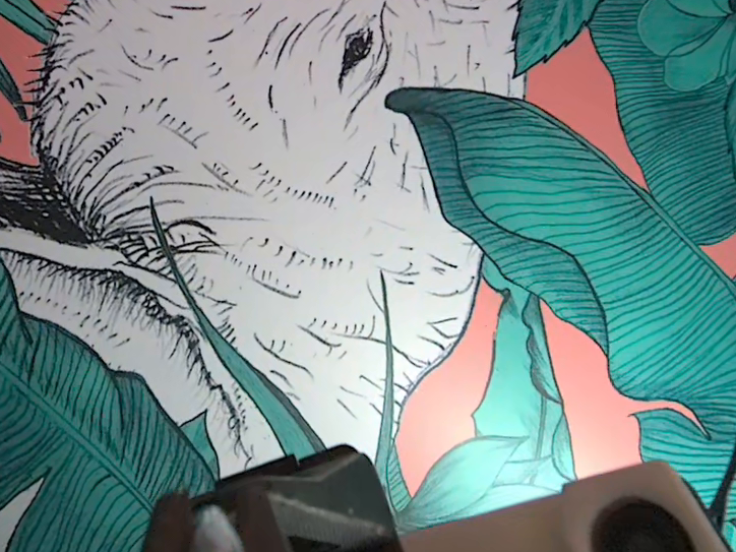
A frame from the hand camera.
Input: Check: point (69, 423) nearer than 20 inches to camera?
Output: no
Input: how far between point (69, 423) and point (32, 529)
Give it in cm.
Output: 10 centimetres
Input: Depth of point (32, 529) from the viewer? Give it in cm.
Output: 65 centimetres
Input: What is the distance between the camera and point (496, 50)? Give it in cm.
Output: 70 centimetres
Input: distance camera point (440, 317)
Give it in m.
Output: 0.74 metres
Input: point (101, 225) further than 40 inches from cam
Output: no
